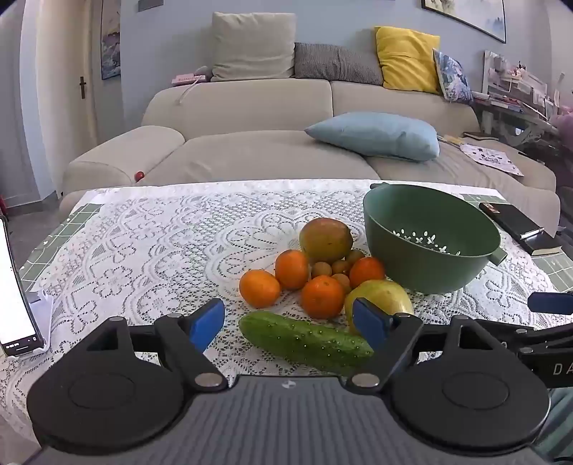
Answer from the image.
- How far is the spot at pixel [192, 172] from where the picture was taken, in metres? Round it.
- approximately 0.71 m
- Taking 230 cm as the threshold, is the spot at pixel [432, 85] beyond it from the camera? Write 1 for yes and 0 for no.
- 0
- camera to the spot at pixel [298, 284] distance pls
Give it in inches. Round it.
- approximately 12 in
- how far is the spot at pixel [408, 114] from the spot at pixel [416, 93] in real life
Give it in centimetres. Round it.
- approximately 16 cm
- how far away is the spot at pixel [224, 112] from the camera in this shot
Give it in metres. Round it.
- approximately 1.19 m
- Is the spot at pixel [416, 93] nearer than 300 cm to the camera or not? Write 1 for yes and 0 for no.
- 1
